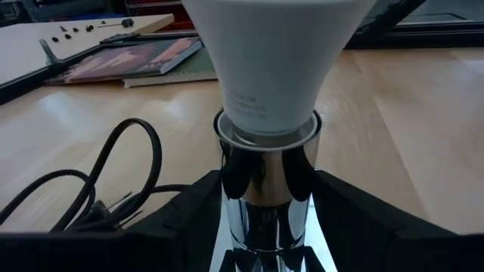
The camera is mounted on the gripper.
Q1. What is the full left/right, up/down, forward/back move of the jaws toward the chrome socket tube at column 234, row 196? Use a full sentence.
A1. For the jaws to reach the chrome socket tube at column 234, row 196, they need to travel 1.4 centimetres left, 0.1 centimetres down and 1.1 centimetres back.

